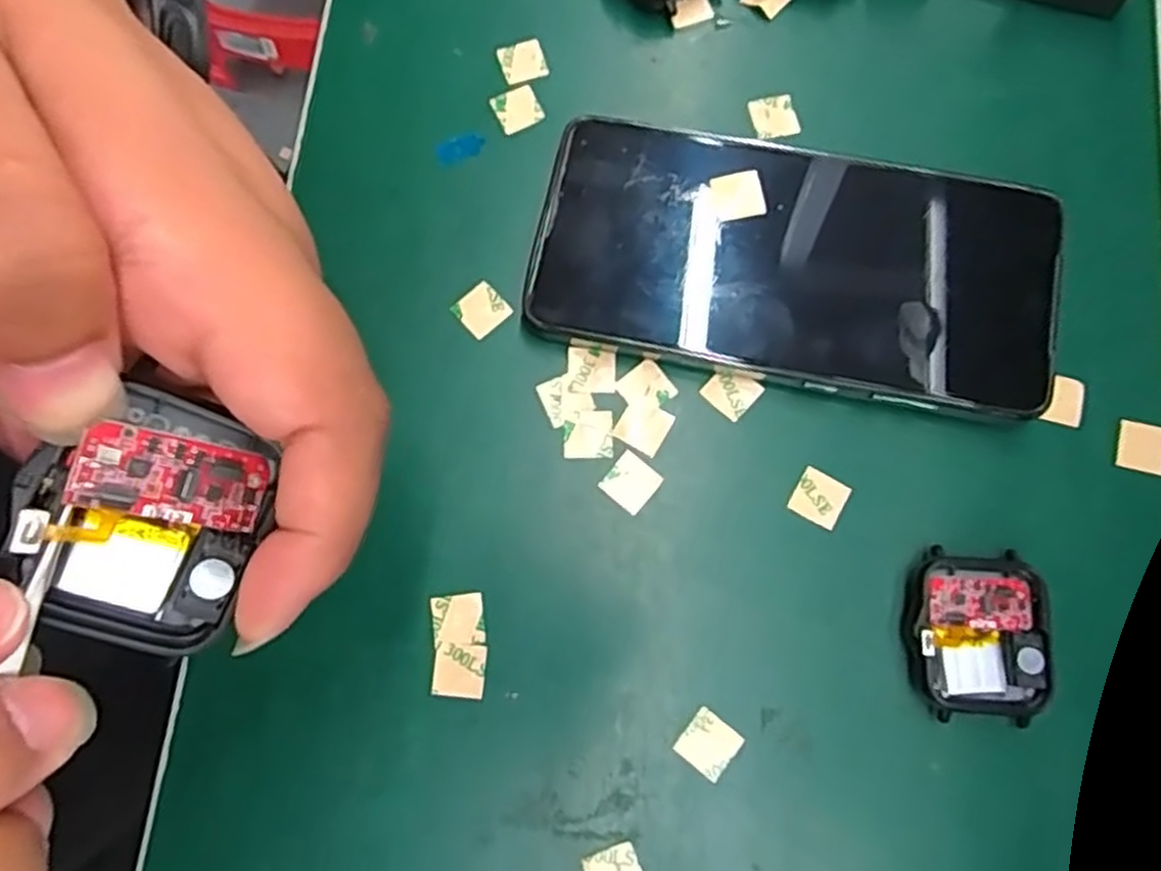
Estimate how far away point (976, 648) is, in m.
0.223
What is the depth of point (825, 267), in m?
0.245
